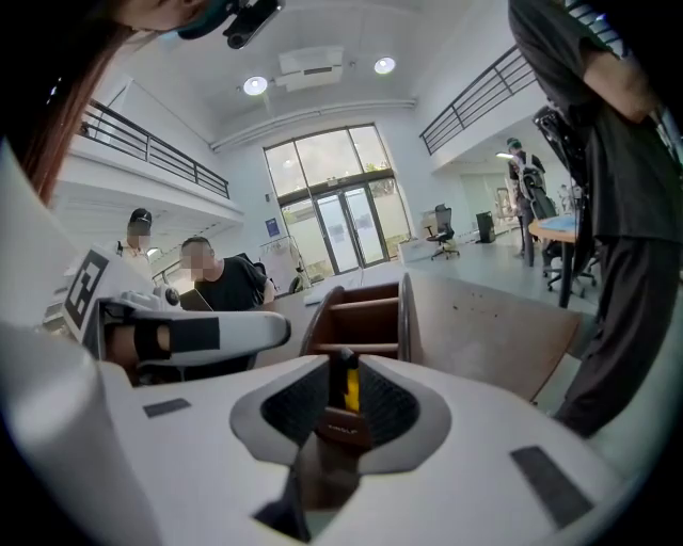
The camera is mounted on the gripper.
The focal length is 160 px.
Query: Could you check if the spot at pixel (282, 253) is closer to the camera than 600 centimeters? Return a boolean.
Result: true
